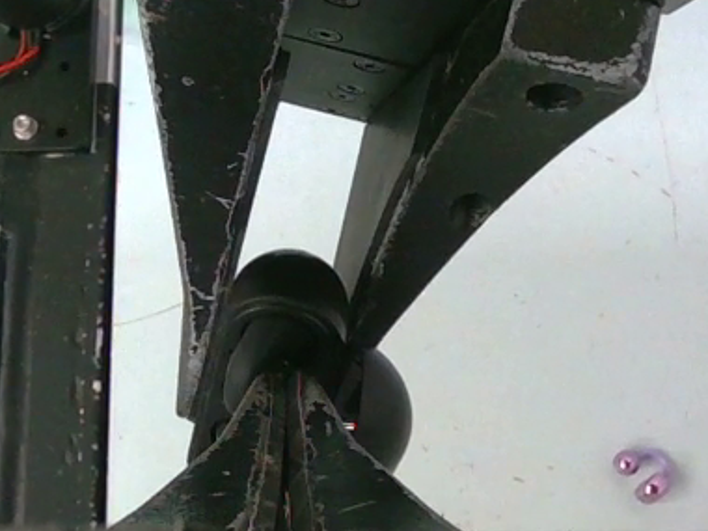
**Estimate depth: the point at (x=105, y=325). Use inches.**
Close to 17.1 inches.

**Identify the one closer to the camera: the point at (x=444, y=349) or the point at (x=202, y=332).**
Pretty sure it's the point at (x=202, y=332).

**I'd like the distance from the camera to the point at (x=274, y=97). Use inches.**
About 5.5 inches from the camera.

**Where along the depth axis is the point at (x=105, y=502), counting from the camera, in inches?**
Estimated at 16.4 inches.

**Estimate the camera's range to the point at (x=153, y=297). Use inches.**
I'd estimate 17.3 inches.

